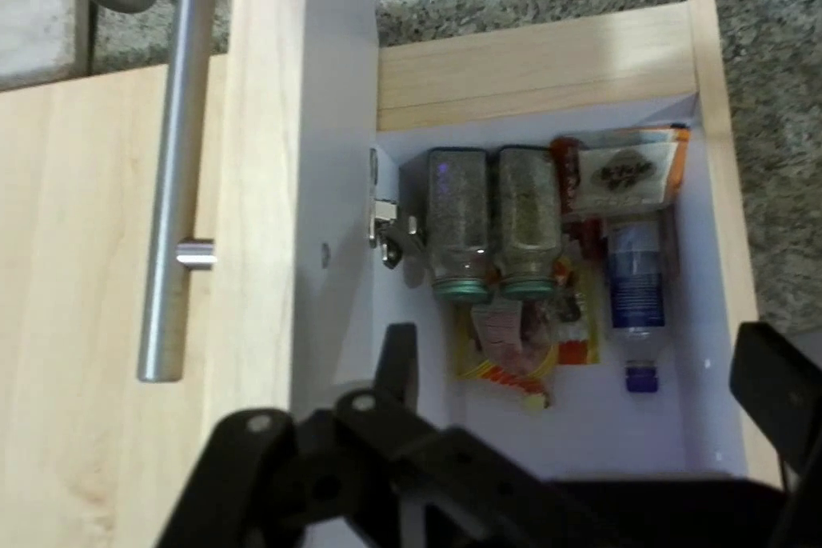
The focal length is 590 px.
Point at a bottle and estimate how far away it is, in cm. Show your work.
Position in the image: (637, 318)
Endpoints: (609, 305), (663, 301)
Size in pixels = √((663 − 609)² + (305 − 301)²) = 54 px
Physical size ≈ 5.1 cm
Depth = focal length × physical size / size in pixels = 590 × 5.1 / 54 = 55.7 cm
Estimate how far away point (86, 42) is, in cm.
88.8
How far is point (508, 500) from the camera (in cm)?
8.3
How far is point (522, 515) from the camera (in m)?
0.079
